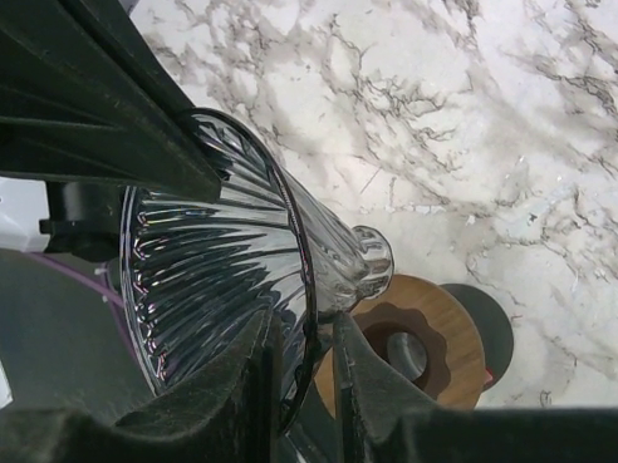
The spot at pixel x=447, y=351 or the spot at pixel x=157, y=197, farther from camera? The spot at pixel x=447, y=351
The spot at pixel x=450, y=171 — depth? About 41.1 cm
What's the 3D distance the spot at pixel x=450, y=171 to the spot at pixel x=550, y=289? About 12.4 cm
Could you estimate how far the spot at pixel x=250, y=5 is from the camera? About 53.6 cm
